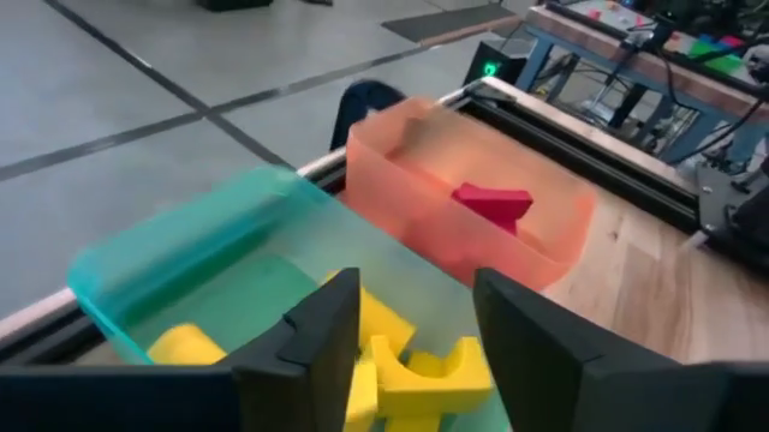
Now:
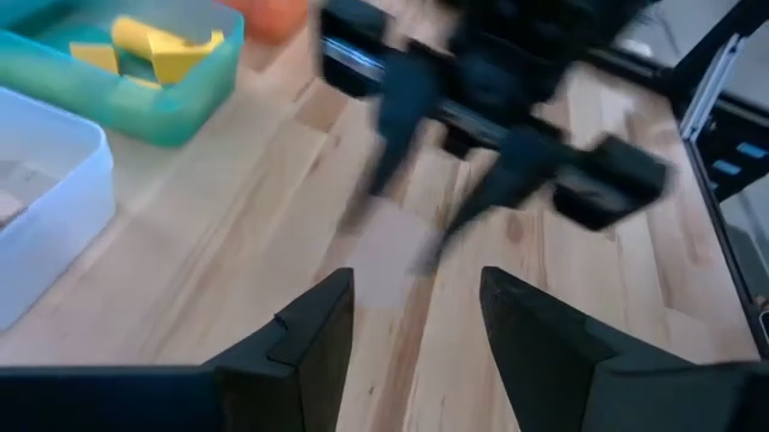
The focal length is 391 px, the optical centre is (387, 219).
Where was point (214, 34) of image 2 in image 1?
[464, 334]
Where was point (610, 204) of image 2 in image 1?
moved
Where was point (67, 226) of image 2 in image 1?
out of view
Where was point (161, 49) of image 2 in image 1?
[394, 383]
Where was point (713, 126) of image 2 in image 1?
out of view
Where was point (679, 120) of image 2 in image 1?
out of view
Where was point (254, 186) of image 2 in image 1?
out of view
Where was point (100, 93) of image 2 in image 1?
out of view
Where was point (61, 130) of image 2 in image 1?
out of view
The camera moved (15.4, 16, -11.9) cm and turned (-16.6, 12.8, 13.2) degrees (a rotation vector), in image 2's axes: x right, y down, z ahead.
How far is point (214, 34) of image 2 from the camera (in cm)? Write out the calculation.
In image 1: (464, 334)
Lens distortion: small
Corrected for the turn = (464, 334) rotated by (16.6, -12.8, -13.2) degrees = (385, 207)
Disparity in y = 207 - 34 = 173 px
Pixels from centre = 207 - 219 = -12 px
Depth = (focal length * move down - pixels from centre * move ahead) / disparity = (391 * 16 - (-12) * (-11.9)) / 173 = (6256 - 142.8) / 173 = 6113.2 / 173 = 35.3 cm
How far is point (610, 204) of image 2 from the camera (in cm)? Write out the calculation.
In image 1: it moved, so can't triangulate
Depth: about 17.9 cm
